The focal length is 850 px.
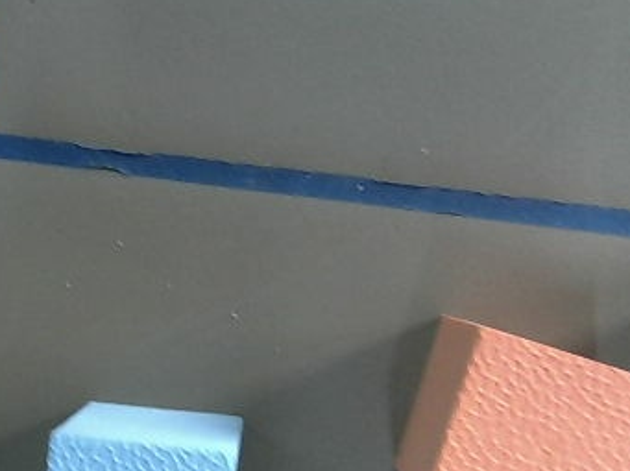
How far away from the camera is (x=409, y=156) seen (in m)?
0.331

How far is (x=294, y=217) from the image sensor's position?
328 mm

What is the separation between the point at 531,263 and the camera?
0.331 meters

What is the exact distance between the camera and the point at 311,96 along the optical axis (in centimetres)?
33.0

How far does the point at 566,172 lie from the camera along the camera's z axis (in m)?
0.334

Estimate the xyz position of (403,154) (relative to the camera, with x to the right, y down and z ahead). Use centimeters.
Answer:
(3.3, -3.0, 33.1)

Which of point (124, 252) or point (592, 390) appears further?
point (124, 252)

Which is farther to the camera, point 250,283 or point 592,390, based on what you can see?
point 250,283

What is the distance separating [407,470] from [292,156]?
12.3 centimetres

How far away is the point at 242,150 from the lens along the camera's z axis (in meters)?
0.328

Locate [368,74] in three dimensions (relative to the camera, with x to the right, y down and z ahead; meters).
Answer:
(0.020, -0.060, 0.332)

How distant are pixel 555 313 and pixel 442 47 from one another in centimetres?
10.8

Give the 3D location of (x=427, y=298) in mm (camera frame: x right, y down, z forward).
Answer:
(42, 24, 329)

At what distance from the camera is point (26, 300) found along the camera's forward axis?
321mm

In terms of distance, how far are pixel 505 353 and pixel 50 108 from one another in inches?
7.48

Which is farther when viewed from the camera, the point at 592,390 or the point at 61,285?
the point at 61,285

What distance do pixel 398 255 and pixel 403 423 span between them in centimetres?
6.4

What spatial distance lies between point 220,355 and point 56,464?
0.273 feet

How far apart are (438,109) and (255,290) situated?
0.097 m

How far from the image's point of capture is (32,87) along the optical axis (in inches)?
12.79

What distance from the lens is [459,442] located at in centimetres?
26.7
